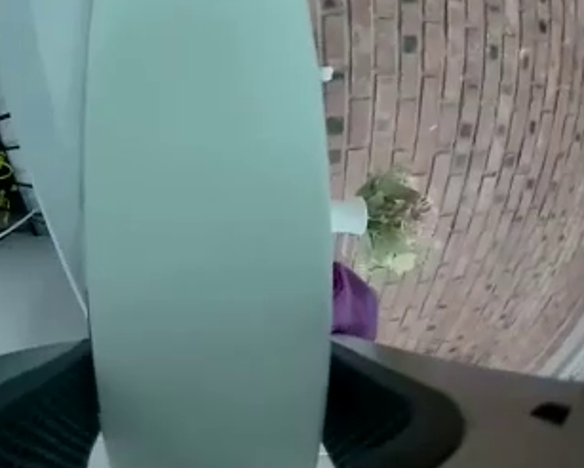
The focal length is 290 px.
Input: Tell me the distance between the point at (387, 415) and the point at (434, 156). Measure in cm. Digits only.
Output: 79.2
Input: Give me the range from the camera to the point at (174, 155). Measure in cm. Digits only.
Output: 7.7
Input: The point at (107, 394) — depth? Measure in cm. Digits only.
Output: 7.3
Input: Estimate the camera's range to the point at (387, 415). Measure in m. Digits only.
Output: 0.074
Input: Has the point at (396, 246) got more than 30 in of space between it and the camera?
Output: No.
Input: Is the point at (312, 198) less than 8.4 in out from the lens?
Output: Yes.
